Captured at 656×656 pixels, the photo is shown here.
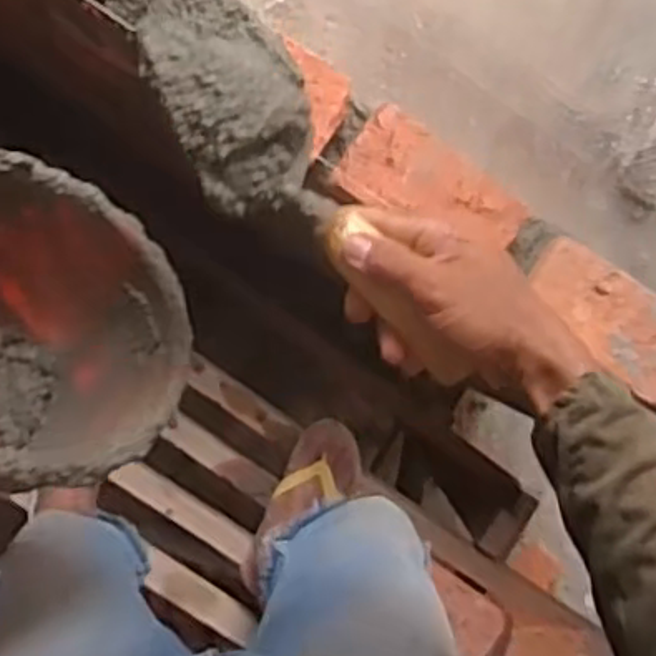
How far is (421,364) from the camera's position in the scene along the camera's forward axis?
0.557 m

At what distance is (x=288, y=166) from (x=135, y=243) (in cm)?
16.5

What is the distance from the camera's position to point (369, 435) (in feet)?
7.226

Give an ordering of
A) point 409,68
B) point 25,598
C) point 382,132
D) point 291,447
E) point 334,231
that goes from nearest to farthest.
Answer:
point 334,231 → point 25,598 → point 382,132 → point 291,447 → point 409,68

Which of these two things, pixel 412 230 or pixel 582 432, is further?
pixel 412 230

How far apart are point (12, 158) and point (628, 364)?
26.30 inches

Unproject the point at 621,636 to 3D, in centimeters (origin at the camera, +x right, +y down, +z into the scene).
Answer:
(14.4, 15.0, 48.0)

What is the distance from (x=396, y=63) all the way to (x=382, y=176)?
5.030ft

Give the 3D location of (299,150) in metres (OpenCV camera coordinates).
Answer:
(-0.017, -0.110, 0.589)

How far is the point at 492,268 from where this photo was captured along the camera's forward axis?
0.524 metres

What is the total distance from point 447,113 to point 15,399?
187.6 cm

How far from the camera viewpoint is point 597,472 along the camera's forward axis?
485 millimetres

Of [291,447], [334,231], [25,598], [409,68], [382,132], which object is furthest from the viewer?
[409,68]

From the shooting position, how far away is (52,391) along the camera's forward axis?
2.489ft

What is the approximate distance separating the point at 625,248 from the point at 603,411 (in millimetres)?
2155

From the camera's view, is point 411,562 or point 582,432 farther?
point 411,562

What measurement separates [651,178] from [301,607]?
196.2 centimetres

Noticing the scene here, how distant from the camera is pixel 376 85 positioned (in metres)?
2.421

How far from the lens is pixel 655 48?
245.4 centimetres

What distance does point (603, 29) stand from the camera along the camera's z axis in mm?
2447

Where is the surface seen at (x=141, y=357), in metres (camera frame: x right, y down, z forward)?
(-0.132, 0.020, 0.704)

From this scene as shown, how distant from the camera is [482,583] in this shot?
1398 millimetres

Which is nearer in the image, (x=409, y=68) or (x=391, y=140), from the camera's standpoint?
(x=391, y=140)
